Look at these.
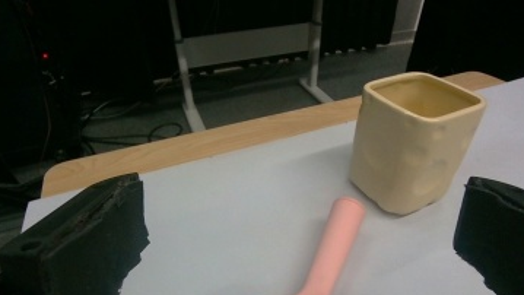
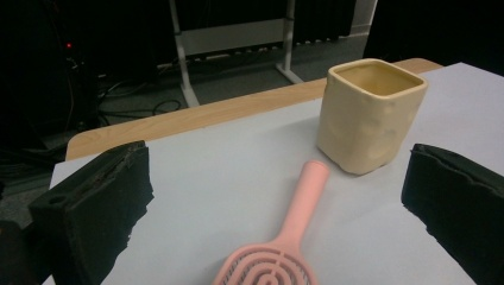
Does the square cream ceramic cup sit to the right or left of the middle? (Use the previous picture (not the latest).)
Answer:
right
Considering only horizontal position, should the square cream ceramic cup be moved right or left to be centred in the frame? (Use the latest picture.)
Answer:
left
